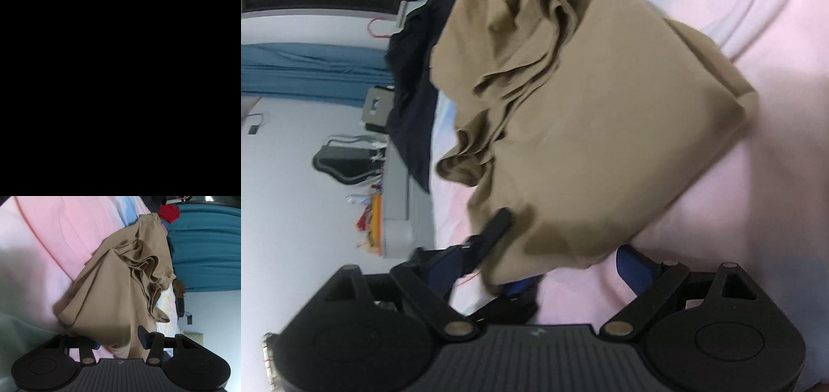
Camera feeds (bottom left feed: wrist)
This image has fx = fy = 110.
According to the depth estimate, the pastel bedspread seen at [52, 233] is 8.3 centimetres from the camera.
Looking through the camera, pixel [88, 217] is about 12.4 centimetres away.
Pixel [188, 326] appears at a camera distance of 160.5 centimetres.
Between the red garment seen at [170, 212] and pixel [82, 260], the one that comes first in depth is pixel [82, 260].
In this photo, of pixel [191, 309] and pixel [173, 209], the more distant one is pixel [191, 309].
